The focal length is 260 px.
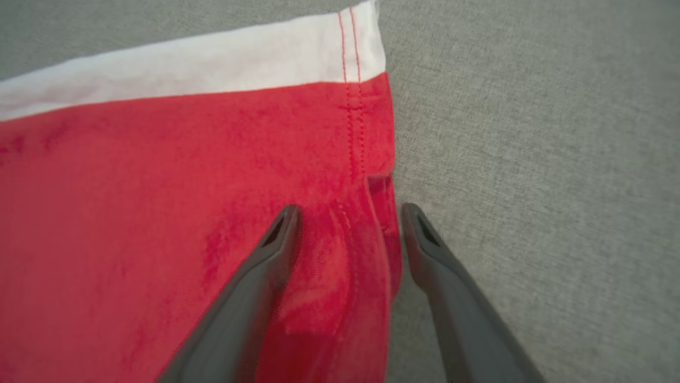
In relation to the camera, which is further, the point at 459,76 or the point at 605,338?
the point at 459,76

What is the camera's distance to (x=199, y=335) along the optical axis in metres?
0.06

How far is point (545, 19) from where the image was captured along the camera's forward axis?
0.13 metres

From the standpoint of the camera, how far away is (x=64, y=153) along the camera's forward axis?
0.388 feet

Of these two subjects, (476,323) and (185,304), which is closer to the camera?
(476,323)

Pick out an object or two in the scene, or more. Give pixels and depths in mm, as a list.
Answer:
- garment (159, 212): 106 mm

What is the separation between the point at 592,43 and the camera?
0.389 feet

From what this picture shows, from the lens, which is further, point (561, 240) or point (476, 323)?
point (561, 240)

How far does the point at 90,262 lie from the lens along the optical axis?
0.332 feet

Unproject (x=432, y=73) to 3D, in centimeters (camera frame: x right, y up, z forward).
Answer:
(4.2, 5.3, 11.8)

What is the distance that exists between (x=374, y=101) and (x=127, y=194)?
11.3 cm

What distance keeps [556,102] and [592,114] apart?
0.049ft

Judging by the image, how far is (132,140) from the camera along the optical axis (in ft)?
0.39

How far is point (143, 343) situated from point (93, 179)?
0.08 metres

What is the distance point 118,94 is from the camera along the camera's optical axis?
121 mm

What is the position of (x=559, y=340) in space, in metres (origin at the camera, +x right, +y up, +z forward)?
(0.072, -0.049, 0.084)

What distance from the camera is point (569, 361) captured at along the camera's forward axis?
8.2cm

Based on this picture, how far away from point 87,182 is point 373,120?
130mm
